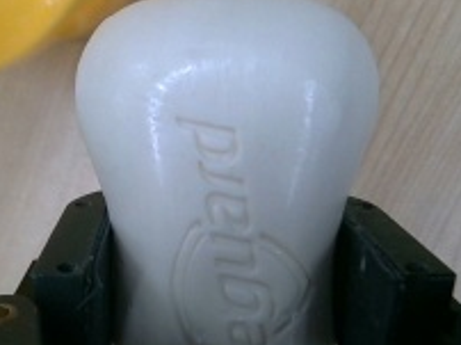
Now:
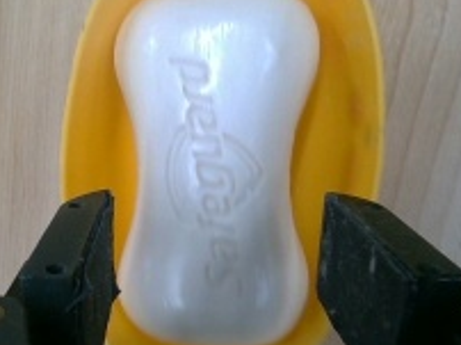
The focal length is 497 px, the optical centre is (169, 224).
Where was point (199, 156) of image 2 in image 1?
moved
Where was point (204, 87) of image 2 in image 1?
moved
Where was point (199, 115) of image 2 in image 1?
moved
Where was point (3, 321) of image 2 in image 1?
on the gripper
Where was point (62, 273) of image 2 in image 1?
on the gripper
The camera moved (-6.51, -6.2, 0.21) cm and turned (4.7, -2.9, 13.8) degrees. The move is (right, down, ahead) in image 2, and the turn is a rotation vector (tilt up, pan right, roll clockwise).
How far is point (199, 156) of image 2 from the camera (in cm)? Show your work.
Same point in image 1: it moved, so can't triangulate
Depth ~ 10.8 cm
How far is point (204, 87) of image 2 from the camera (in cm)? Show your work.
Same point in image 1: it moved, so can't triangulate
Depth ~ 10.5 cm
